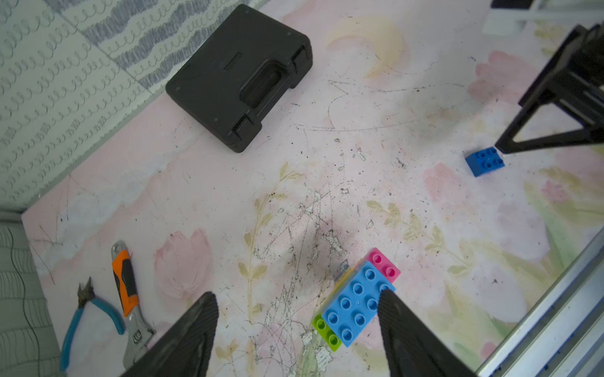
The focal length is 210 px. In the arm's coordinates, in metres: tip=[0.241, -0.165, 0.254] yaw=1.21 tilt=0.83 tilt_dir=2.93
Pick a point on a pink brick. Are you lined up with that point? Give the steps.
Pink brick: at (378, 259)
Spot straight below the gripper: (323, 276)
Error right in the picture ≈ 0.061 m
Error up in the picture ≈ 0.020 m
Picture right, in the arm's axes = (cos(yaw), sin(yaw)) = (cos(1.21), sin(1.21)) = (0.353, 0.936)
Picture up, in the arm's axes = (-sin(yaw), cos(yaw)) = (-0.936, 0.353)
Move = error right × picture right + error up × picture up = 0.061 × (0.353, 0.936) + 0.020 × (-0.936, 0.353) = (0.003, 0.064) m
New position = tip + move = (0.241, -0.165) + (0.003, 0.064) = (0.244, -0.101) m
Distance to move = √(0.003² + 0.064²) = 0.064 m
Lined up (within 0.02 m)? 0.064 ≥ 0.02, so no
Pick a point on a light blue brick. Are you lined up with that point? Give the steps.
Light blue brick: at (351, 309)
Spot straight below the gripper: (323, 276)
Error right in the picture ≈ 0.030 m
Error up in the picture ≈ -0.019 m
Picture right, in the arm's axes = (cos(yaw), sin(yaw)) = (cos(1.21), sin(1.21)) = (0.353, 0.936)
Picture up, in the arm's axes = (-sin(yaw), cos(yaw)) = (-0.936, 0.353)
Move = error right × picture right + error up × picture up = 0.030 × (0.353, 0.936) + (-0.019) × (-0.936, 0.353) = (0.028, 0.021) m
New position = tip + move = (0.241, -0.165) + (0.028, 0.021) = (0.269, -0.144) m
Distance to move = √(0.028² + 0.021²) = 0.035 m
Lined up (within 0.02 m)? 0.035 ≥ 0.02, so no
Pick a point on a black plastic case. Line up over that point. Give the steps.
Black plastic case: at (252, 60)
Spot straight below the gripper: (323, 276)
Error right in the picture ≈ -0.107 m
Error up in the picture ≈ 0.337 m
Picture right, in the arm's axes = (cos(yaw), sin(yaw)) = (cos(1.21), sin(1.21)) = (0.353, 0.936)
Picture up, in the arm's axes = (-sin(yaw), cos(yaw)) = (-0.936, 0.353)
Move = error right × picture right + error up × picture up = -0.107 × (0.353, 0.936) + 0.337 × (-0.936, 0.353) = (-0.353, 0.019) m
New position = tip + move = (0.241, -0.165) + (-0.353, 0.019) = (-0.112, -0.146) m
Distance to move = √((-0.353)² + 0.019²) = 0.354 m
Lined up already (within 0.02 m)? 0.354 ≥ 0.02, so no
